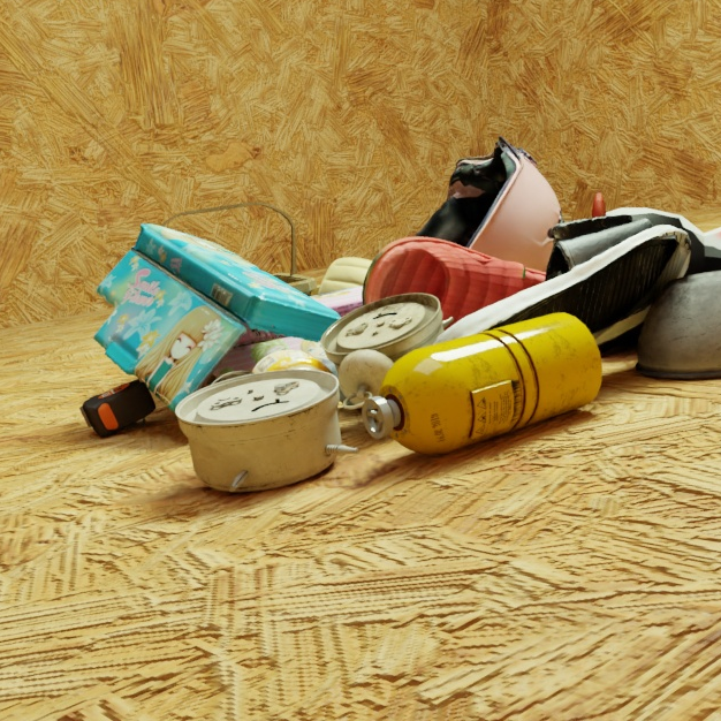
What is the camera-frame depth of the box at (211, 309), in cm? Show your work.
Edges: (141, 225), (323, 332)
Actual size across the line of sight ≈ 18.6 cm
Apparent size = √((323 − 141)² + (332 − 225)²) = 211 px
Focal length ≈ 1060 px
Distance from the camera = focal length × actual size / apparent size = 1060 × 18.6 / 211 = 93.4 cm
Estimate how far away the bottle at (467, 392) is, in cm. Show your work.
Edges: (364, 424), (599, 348)
Actual size across the line of sight ≈ 16.2 cm
Apparent size = √((599 − 364)² + (424 − 348)²) = 247 px
Distance from the camera = focal length × actual size / apparent size = 1060 × 16.2 / 247 = 69.5 cm
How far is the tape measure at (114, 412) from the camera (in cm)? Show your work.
Edges: (87, 423), (150, 394)
Actual size across the line of sight ≈ 6.2 cm
Apparent size = √((150 − 87)² + (423 − 394)²) = 69 px
Distance from the camera = focal length × actual size / apparent size = 1060 × 6.2 / 69 = 95.2 cm
